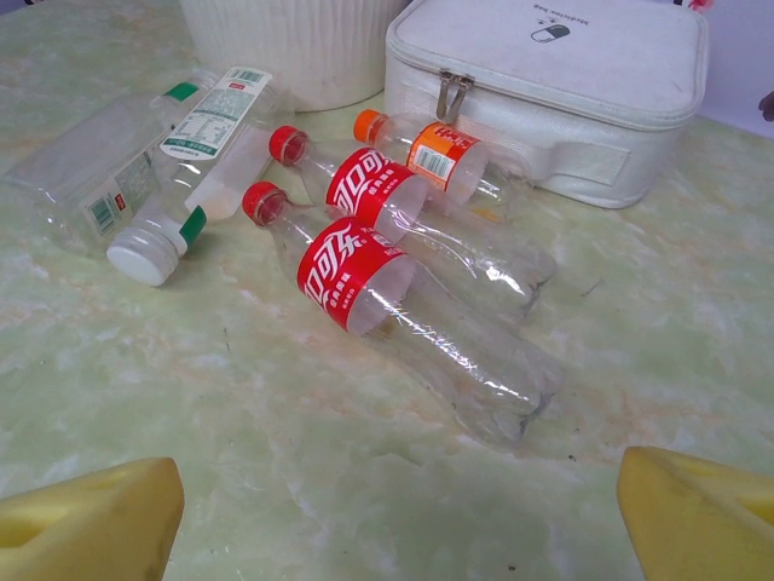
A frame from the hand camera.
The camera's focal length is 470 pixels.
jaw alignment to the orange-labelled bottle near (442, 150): Right: 4 centimeters; up: 2 centimeters
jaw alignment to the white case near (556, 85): Right: 12 centimeters; up: 7 centimeters
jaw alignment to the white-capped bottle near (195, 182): Left: 14 centimeters; up: 0 centimeters
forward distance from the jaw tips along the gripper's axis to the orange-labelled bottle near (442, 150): 30 centimeters
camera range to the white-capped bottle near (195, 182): 33 centimeters
